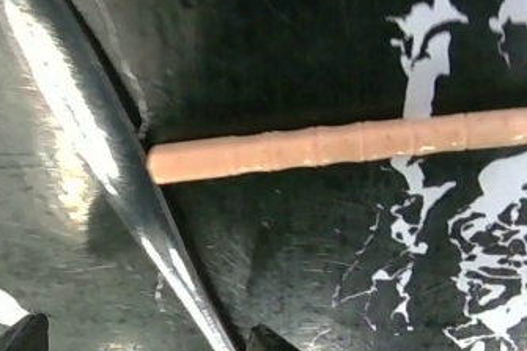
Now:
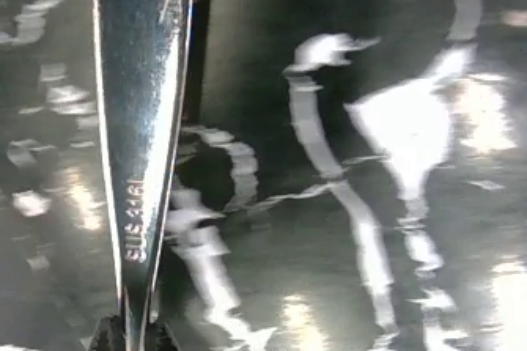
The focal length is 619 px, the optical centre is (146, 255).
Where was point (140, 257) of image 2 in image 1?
out of view
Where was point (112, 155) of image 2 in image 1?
out of view
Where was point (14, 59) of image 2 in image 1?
out of view
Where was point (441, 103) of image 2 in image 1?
out of view
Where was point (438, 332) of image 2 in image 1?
out of view
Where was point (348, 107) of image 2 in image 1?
out of view
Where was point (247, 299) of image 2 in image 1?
out of view
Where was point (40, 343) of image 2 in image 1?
out of view
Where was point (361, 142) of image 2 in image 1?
out of view
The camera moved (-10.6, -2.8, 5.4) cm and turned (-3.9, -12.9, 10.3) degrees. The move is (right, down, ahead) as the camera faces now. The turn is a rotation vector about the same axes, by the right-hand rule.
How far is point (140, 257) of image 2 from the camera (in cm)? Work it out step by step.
Match in image 1: out of view, so can't triangulate
Depth: about 12.1 cm
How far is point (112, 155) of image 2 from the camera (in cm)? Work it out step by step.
Match in image 1: out of view, so can't triangulate
Depth: about 11.1 cm
